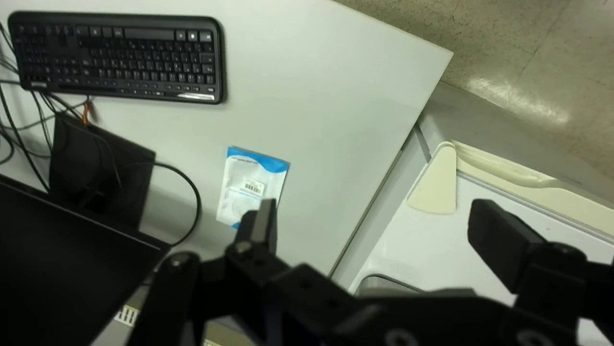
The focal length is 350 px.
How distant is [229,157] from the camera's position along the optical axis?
0.77 metres

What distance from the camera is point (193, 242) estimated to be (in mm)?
889

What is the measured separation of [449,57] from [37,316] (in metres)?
0.77

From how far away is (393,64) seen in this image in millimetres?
638

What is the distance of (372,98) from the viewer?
670 mm

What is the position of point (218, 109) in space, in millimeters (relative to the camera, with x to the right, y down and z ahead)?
(-189, -135, 734)

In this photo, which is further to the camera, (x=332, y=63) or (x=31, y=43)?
(x=31, y=43)

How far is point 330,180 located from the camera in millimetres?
754

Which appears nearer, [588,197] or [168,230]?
[588,197]

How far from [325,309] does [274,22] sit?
646mm

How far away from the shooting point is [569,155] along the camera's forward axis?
2.737ft

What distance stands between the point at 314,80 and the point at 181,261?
60.9 cm

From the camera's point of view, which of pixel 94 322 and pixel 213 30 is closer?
pixel 94 322

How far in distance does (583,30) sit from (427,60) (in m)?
0.98

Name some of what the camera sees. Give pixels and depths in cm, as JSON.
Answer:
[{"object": "matt plastic keyboard", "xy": [117, 60], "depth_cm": 71.1}, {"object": "desk", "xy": [336, 143], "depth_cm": 71.9}, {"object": "shiny plastic packet", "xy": [252, 188], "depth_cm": 79.1}]

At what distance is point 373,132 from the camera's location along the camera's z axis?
69.7cm

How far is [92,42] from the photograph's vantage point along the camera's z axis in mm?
707

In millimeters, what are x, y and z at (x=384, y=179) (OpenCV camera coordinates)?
(163, 10, 752)
